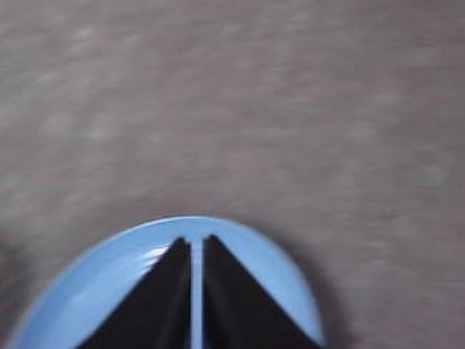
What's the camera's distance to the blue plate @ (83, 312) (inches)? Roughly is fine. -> about 17 inches
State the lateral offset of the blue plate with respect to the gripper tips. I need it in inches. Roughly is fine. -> left 3 inches
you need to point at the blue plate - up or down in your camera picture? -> down
